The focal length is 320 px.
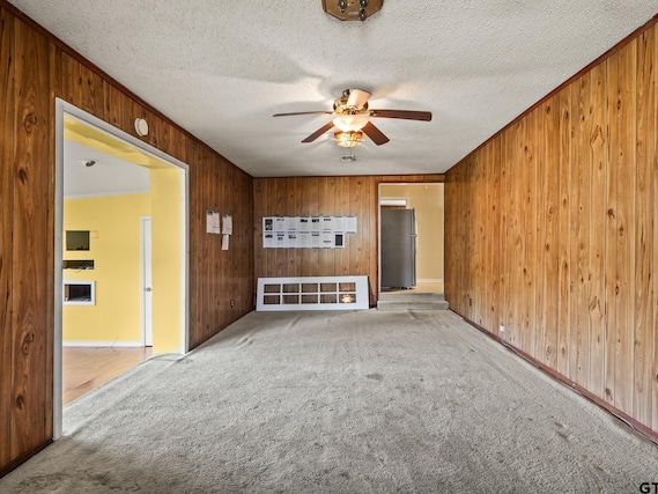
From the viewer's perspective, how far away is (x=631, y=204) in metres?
1.83

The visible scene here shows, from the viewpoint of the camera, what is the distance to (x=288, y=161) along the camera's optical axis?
457 cm

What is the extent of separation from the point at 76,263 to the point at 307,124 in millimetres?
4540

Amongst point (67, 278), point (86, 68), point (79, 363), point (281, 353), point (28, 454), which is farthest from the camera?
point (67, 278)

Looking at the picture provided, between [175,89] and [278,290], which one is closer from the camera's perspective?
[175,89]

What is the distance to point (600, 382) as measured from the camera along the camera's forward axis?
208 centimetres

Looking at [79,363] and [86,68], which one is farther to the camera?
[79,363]

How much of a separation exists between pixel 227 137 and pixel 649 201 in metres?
3.51

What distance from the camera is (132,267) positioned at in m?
4.92

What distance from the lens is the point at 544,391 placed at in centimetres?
231

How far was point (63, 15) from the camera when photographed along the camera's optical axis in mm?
1648

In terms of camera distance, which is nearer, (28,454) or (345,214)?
(28,454)

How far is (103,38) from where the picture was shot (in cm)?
182

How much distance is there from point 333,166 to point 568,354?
12.1ft

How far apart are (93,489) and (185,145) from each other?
2.90 meters

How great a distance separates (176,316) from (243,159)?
7.51ft

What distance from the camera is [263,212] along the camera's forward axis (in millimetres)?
5701

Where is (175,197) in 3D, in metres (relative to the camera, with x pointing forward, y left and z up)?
(3.31, 1.61, 0.52)

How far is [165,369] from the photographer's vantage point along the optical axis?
2856 millimetres

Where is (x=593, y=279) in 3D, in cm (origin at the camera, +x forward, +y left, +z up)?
(213, -179, -22)

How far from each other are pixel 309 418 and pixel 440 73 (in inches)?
96.5

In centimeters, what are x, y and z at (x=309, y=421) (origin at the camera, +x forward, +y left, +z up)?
(198, 12, -109)

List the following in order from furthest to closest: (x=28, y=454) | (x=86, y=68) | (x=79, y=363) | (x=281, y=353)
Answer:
1. (x=79, y=363)
2. (x=281, y=353)
3. (x=86, y=68)
4. (x=28, y=454)
